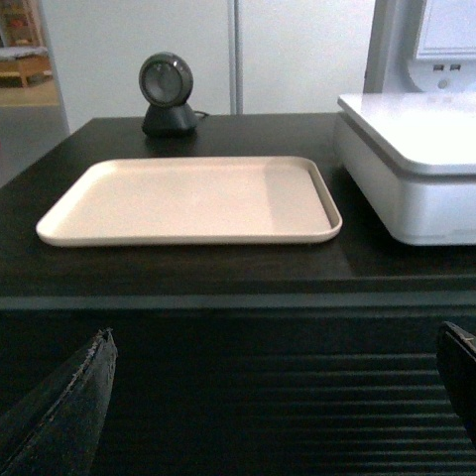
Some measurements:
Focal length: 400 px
the beige tray left or right of hand: left
the beige tray distance from viewpoint (centimeters): 46.6
